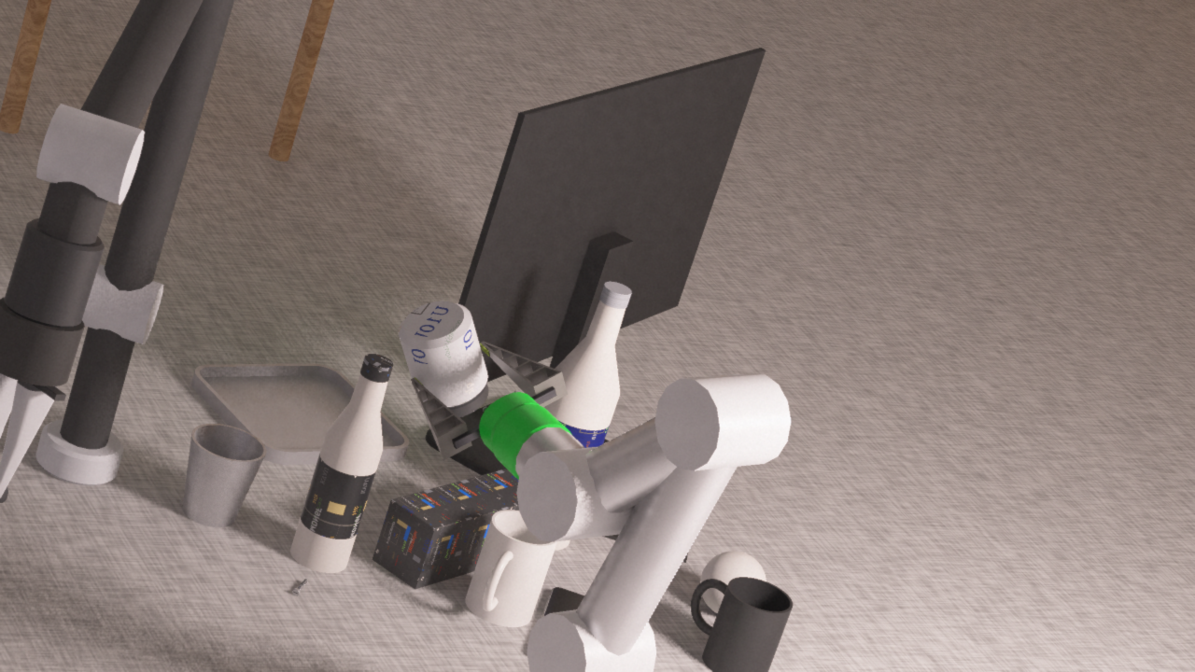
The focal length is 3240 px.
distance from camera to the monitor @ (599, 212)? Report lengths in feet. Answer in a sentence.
In camera coordinates, the monitor @ (599, 212) has a depth of 11.7 ft.
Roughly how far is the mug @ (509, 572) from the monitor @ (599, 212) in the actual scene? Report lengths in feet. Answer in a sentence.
The estimated distance from the monitor @ (599, 212) to the mug @ (509, 572) is 1.6 ft.
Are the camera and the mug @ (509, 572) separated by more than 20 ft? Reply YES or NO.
NO
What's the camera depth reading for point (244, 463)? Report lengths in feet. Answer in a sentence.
The z-distance from the camera to point (244, 463) is 10.8 ft.
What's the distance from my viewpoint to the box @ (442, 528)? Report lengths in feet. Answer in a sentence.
The box @ (442, 528) lies at roughly 10.9 ft from the camera.
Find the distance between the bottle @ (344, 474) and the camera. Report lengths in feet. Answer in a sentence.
From the lens, the bottle @ (344, 474) is about 10.7 ft away.
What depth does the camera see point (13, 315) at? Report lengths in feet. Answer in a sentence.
The distance from the camera to point (13, 315) comes out to 8.8 ft.
